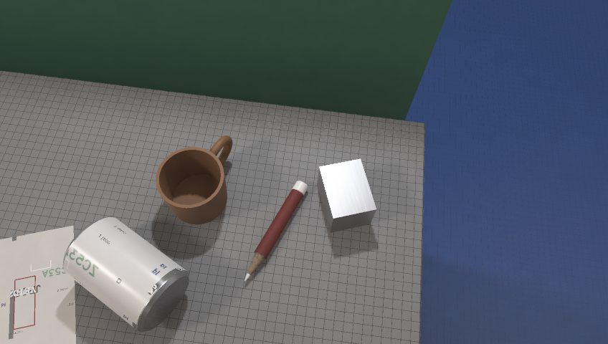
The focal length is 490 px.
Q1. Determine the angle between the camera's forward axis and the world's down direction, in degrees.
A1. 26

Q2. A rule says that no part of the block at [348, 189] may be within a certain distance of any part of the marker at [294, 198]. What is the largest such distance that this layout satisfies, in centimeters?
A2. 1.3

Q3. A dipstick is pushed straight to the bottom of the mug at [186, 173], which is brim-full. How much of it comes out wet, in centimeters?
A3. 5.8

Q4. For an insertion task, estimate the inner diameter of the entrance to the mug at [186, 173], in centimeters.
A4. 6.7

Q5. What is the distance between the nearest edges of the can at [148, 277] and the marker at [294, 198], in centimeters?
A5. 6.0

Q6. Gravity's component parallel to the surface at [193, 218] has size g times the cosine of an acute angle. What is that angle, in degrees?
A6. 4

